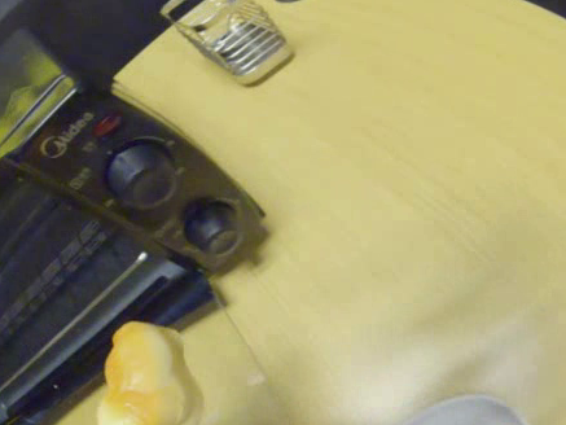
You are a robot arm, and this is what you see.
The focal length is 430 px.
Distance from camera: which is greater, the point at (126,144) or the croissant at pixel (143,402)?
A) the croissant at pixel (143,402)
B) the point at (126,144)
B)
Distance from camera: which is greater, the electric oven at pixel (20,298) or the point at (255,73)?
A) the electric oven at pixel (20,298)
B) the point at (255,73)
B)
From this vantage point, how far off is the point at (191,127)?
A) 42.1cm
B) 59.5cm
A)
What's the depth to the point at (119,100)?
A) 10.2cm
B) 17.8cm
B)
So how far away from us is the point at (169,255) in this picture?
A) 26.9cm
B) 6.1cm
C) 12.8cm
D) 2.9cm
A)
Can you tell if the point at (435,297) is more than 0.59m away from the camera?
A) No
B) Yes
A)
